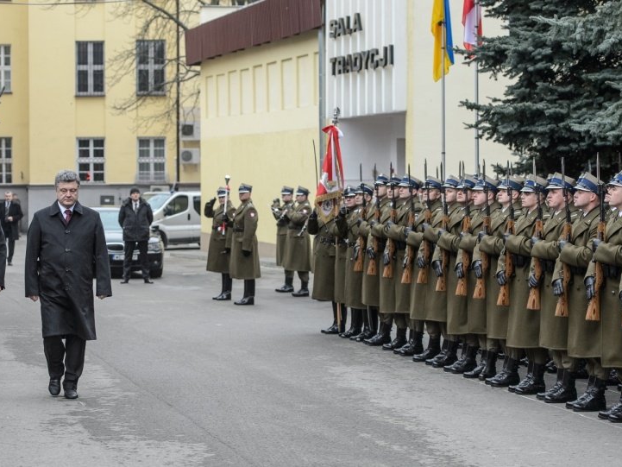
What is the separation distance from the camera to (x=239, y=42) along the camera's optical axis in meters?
35.9

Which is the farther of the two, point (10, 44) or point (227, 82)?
point (10, 44)

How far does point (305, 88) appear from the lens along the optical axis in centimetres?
3222

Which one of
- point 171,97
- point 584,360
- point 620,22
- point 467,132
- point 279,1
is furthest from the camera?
point 171,97

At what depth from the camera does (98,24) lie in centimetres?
5421

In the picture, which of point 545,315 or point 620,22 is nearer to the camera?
point 545,315

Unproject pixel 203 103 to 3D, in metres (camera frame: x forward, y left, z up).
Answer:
(40.88, 3.51, 4.24)

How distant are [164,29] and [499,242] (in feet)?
130

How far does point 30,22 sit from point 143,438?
4671 centimetres

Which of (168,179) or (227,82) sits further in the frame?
(168,179)

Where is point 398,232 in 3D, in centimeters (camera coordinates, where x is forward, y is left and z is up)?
(1374, -95, 1)

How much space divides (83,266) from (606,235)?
449 cm

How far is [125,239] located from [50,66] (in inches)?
1195

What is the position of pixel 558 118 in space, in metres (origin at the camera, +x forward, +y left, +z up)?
(15.88, -3.14, 1.45)

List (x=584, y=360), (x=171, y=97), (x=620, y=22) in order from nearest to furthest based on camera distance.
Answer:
(x=584, y=360)
(x=620, y=22)
(x=171, y=97)

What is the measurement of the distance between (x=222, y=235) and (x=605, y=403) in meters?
11.8

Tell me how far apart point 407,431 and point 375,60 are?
19.0m

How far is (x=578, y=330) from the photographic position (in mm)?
10395

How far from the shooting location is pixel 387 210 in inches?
563

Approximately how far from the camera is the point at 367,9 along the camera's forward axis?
27896 mm

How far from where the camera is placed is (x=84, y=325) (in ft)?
35.6

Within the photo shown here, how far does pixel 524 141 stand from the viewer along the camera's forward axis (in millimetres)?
16055

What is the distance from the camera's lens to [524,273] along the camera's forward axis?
11250 millimetres
